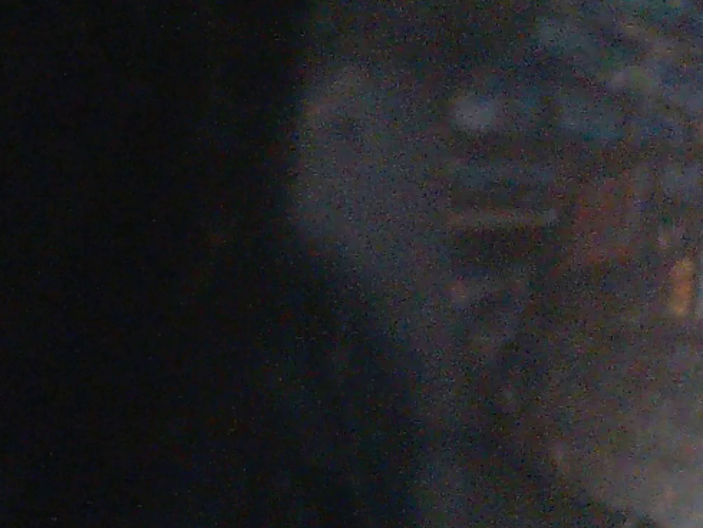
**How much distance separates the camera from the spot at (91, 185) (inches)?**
Around 1.1 inches.

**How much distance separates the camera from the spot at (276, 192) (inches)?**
Around 1.2 inches.

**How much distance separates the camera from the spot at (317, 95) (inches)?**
Around 1.2 inches.

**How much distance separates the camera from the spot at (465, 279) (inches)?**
Around 1.4 inches.

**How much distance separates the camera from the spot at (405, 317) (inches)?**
Around 1.3 inches.

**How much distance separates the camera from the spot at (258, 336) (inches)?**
Around 1.2 inches.

